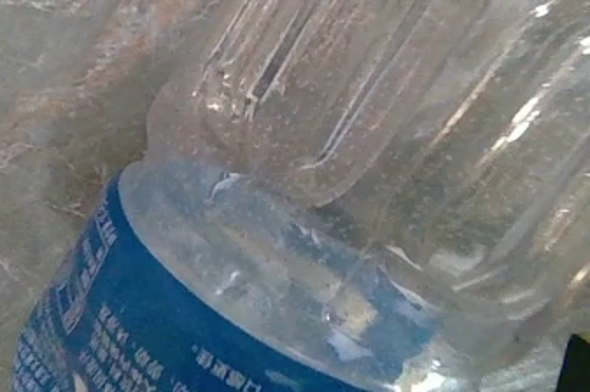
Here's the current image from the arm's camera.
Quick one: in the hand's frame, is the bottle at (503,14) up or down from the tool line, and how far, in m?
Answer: Aligning the fingers with the bottle at (503,14), as seen in the wrist camera, takes a vertical move of 0.032 m up.
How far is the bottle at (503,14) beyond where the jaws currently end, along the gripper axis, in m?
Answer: The axial distance from the jaws to the bottle at (503,14) is 0.056 m.
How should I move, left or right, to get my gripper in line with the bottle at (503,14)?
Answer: With the gripper as reference, the bottle at (503,14) sits to the right.
